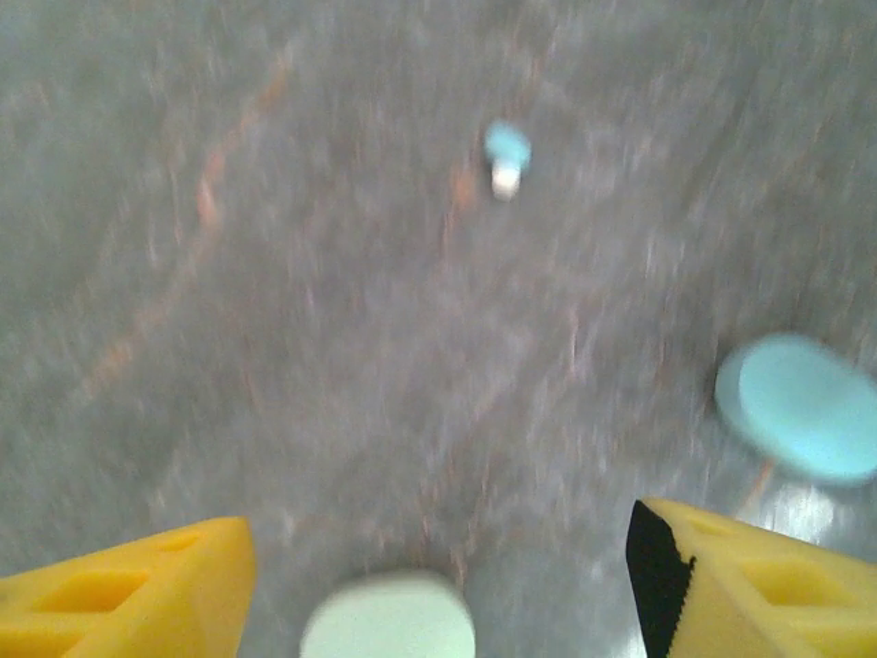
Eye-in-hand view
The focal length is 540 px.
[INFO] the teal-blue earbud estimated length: 3.1 centimeters
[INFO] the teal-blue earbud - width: 1.8 centimeters
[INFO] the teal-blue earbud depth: 22.5 centimeters
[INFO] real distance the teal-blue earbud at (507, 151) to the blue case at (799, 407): 14.8 centimeters
